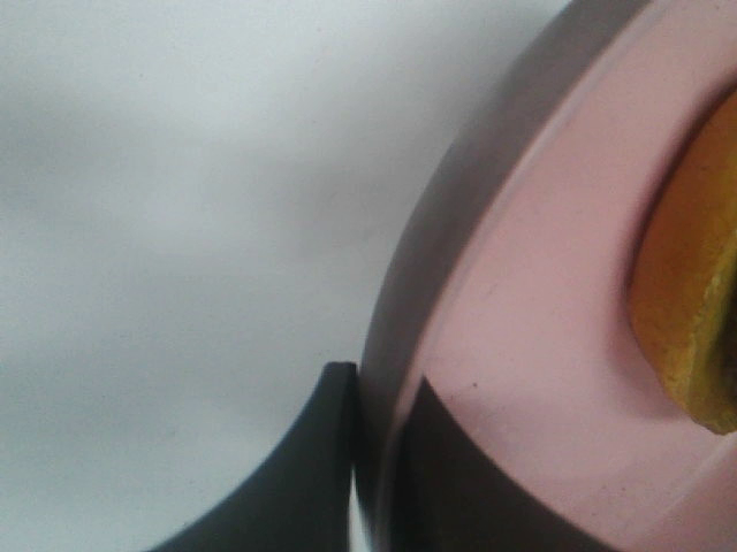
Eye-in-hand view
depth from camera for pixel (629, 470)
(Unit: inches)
The camera sees pixel (629, 470) at a depth of 6.1 in.

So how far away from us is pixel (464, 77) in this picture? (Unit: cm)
Pixel (464, 77) sits 22.1 cm from the camera.

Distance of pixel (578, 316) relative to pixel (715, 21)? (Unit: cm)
The real-world distance between pixel (715, 21) and pixel (578, 316) is approximately 6.3 cm.

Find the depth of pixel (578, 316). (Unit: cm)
Seen from the camera, pixel (578, 316) lies at a depth of 12.8 cm.

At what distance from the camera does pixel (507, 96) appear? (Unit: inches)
The depth of pixel (507, 96) is 3.2 in.

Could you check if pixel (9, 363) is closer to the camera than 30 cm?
Yes

